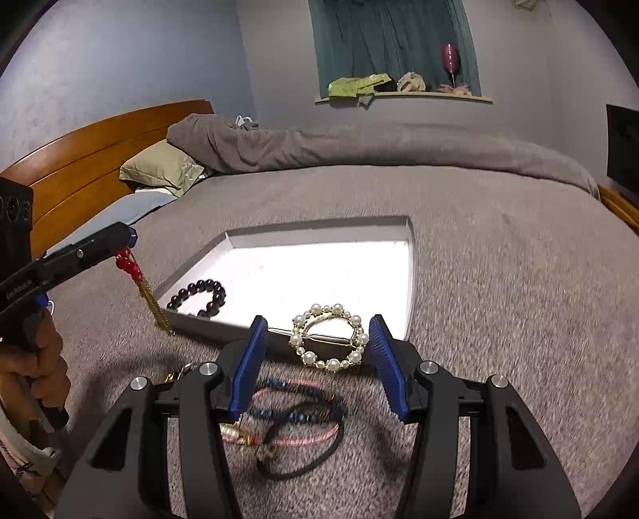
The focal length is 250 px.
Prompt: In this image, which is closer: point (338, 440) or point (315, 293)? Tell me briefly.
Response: Between point (338, 440) and point (315, 293), the lens is nearest to point (338, 440).

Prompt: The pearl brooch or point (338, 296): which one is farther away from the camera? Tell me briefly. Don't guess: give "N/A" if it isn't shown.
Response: Of the pearl brooch and point (338, 296), the one with the larger depth is point (338, 296).

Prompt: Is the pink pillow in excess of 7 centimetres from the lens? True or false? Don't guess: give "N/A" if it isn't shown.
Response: N/A

